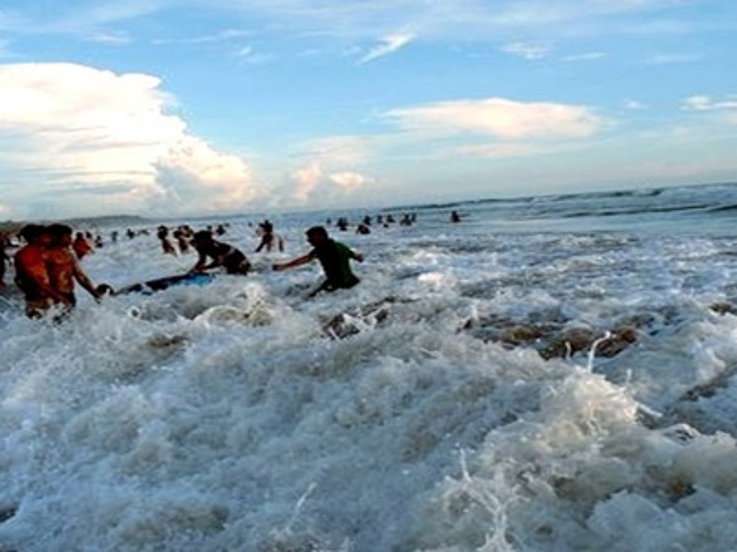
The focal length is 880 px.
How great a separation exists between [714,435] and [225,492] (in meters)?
3.02

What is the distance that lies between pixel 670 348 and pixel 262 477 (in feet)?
11.0

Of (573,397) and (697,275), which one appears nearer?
(573,397)

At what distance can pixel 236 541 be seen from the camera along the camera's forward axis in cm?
490

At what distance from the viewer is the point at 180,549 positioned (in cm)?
502

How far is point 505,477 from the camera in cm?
477

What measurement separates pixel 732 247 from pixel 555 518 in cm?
1493

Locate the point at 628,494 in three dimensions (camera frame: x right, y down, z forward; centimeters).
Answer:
(133, 112, 445)

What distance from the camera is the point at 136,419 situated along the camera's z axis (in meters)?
7.26

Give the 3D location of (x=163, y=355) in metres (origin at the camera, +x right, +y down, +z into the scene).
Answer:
(-2.18, 0.85, 9.69)

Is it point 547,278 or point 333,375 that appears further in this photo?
point 547,278

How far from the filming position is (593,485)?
4.61 metres

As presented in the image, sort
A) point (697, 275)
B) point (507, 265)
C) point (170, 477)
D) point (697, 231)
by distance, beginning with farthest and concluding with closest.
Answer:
point (697, 231) > point (507, 265) > point (697, 275) > point (170, 477)

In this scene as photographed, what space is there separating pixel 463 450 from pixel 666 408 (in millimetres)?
1525

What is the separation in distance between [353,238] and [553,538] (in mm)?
37258

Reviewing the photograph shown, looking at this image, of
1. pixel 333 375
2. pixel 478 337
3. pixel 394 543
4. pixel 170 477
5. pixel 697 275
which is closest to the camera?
pixel 394 543

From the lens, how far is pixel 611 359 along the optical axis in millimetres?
7290

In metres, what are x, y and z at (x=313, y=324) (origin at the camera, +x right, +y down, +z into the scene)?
(-0.62, 0.55, 10.14)

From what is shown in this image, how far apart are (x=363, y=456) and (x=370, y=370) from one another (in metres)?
1.25

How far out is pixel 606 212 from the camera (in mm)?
56608

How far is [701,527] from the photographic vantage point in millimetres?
3997

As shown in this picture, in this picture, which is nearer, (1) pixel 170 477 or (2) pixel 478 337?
(1) pixel 170 477

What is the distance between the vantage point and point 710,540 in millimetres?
3926
